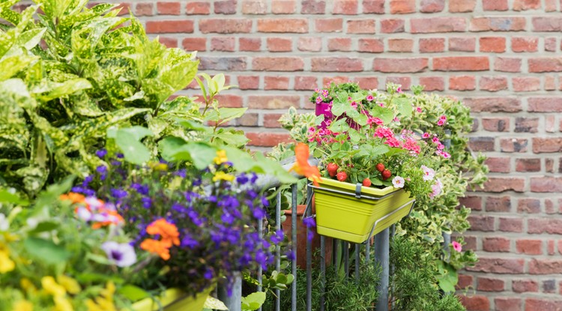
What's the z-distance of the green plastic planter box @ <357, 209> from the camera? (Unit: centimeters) Maybe 279.6 centimeters.
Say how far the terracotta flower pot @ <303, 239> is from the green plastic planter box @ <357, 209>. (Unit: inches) Straight line: 17.6 inches.
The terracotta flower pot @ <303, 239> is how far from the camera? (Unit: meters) Roughly 3.195 meters from the viewpoint.
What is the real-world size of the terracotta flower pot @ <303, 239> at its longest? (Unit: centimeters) I'd guess 23.8 centimeters.
